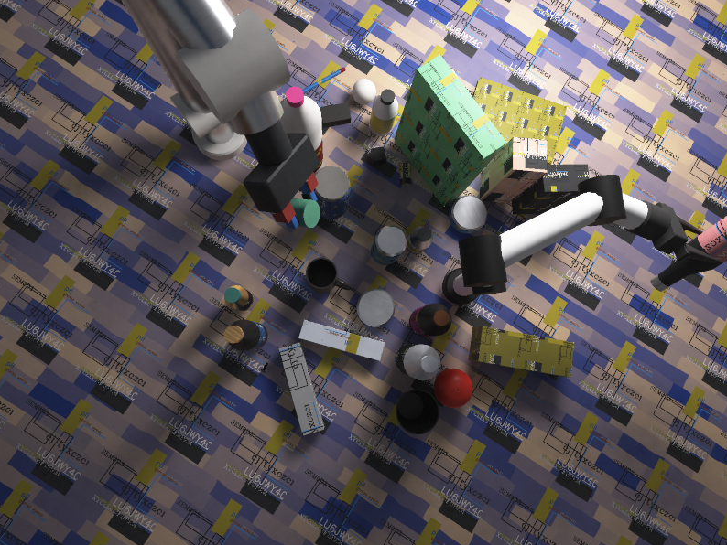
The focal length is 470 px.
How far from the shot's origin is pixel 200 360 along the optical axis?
40.05 inches

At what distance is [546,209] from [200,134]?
778 mm

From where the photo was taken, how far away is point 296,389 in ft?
3.228

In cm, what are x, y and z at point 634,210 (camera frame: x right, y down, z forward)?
(43.3, -9.9, 74.7)

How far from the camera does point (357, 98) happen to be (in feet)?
3.586

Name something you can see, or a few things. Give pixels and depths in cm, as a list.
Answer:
- box [551, 189]: 95.2 cm
- pen [323, 80]: 112.3 cm
- can [388, 244]: 96.0 cm
- mug [323, 276]: 105.9 cm

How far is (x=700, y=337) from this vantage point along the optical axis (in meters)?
1.106

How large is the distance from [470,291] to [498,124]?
0.441 meters

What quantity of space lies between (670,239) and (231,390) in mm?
880

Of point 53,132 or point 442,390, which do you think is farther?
point 53,132

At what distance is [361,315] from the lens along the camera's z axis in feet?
3.351

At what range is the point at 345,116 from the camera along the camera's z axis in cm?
109.7

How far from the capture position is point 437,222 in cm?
110.1

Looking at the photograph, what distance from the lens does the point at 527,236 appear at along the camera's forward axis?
690 mm

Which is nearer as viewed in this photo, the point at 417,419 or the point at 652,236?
the point at 652,236

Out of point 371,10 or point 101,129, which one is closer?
point 101,129

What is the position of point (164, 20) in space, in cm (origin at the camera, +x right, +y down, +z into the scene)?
(-21.7, -27.5, 51.1)

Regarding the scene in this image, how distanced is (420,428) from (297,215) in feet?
1.740
